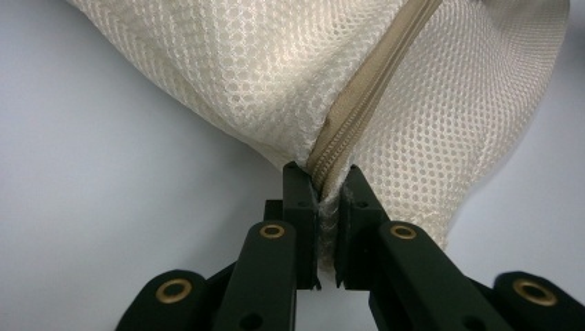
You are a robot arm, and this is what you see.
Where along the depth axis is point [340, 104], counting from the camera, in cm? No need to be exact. 9 centimeters.
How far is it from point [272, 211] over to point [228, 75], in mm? 47 millimeters.
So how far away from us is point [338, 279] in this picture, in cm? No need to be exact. 8 centimeters.
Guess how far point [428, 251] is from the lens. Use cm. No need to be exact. 6 centimeters.
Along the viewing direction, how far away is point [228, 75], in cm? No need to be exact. 10 centimeters.
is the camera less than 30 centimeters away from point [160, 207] Yes.
